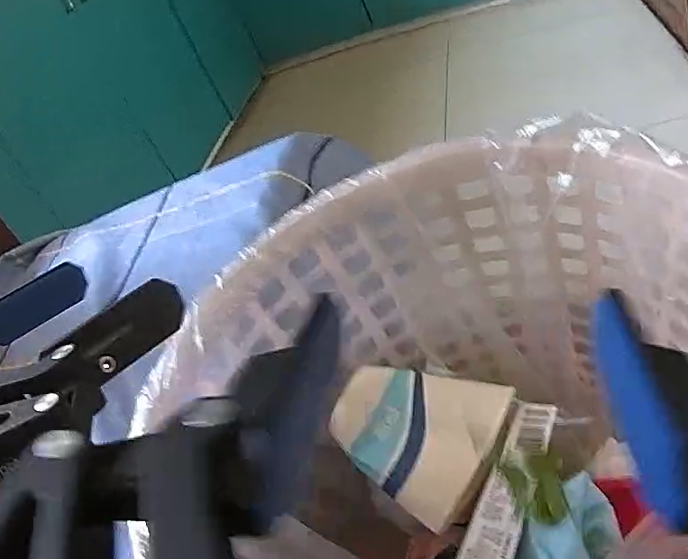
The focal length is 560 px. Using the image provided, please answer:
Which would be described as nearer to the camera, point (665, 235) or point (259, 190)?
point (665, 235)

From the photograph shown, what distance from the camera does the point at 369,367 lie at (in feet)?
1.042

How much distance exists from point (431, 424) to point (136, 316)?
0.598 ft

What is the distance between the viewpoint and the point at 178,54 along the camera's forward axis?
55.41 inches

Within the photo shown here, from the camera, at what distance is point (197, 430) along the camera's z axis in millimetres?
85

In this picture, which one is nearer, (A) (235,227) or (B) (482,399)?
(B) (482,399)

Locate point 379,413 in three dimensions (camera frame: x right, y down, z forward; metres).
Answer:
(0.017, 0.075, 0.304)

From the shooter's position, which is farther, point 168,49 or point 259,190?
point 168,49

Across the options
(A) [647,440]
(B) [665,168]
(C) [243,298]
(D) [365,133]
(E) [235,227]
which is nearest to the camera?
(A) [647,440]

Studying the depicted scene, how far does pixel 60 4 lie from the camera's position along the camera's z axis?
3.279ft

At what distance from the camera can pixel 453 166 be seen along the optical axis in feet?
0.899

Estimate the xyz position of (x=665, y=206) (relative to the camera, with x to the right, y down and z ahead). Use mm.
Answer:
(141, -28, 214)

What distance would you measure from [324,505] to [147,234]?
0.295 meters

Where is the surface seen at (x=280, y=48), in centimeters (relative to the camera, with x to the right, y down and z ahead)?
(-24.4, -78.5, 181.0)

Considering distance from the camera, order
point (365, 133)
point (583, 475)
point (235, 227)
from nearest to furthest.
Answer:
point (583, 475) < point (235, 227) < point (365, 133)

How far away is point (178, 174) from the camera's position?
1.376 metres

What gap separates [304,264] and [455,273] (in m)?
0.085

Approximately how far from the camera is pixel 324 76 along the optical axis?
1.689 metres

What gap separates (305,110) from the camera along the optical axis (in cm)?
156.4

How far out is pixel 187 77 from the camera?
144.2 cm

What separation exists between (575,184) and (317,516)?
8.58 inches

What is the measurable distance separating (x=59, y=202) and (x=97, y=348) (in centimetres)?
99.5

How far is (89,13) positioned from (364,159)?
0.971 meters
